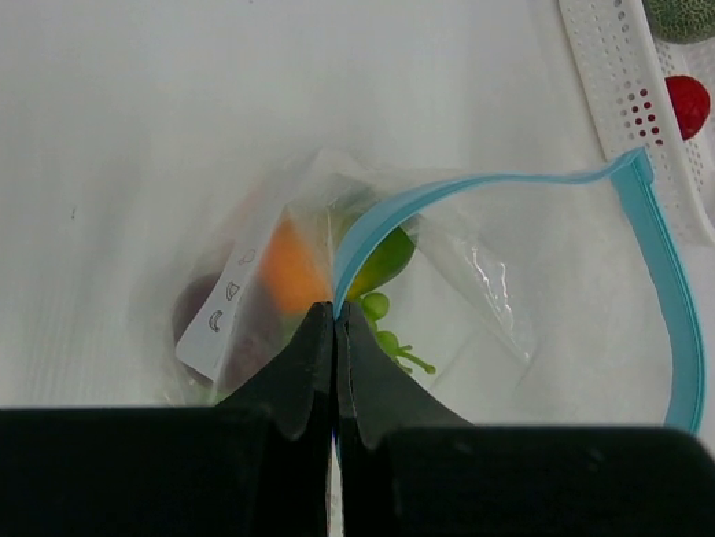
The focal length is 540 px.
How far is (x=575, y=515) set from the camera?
0.103ft

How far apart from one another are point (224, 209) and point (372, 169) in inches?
4.64

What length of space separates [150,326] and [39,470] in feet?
0.97

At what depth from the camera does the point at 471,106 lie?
17.88 inches

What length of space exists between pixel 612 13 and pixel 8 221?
19.43 inches

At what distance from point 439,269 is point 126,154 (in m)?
0.24

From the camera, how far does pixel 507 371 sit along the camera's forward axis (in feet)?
1.50

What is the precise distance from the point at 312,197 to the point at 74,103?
154 mm

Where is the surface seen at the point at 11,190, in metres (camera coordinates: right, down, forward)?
(-0.186, -0.042, 0.275)

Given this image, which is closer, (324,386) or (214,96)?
(324,386)

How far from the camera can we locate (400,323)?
40.1cm

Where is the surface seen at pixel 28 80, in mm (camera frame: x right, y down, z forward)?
(-182, -104, 282)

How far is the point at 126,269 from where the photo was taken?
0.30 meters

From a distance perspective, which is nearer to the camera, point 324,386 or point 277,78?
point 324,386

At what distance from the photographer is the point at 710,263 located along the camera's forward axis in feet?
2.08

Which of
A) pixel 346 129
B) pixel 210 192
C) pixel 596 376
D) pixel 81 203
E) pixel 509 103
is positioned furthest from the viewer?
pixel 596 376

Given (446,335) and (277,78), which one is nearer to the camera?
(277,78)

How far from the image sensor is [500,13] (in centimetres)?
48.3

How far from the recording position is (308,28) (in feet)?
1.24

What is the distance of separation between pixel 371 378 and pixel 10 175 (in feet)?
0.89

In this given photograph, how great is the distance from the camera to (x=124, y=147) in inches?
12.07

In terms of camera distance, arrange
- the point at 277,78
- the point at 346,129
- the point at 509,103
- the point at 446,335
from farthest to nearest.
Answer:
the point at 509,103 > the point at 446,335 > the point at 346,129 > the point at 277,78

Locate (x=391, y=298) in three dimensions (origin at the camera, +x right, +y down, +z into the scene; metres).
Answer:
(0.025, 0.022, 0.397)
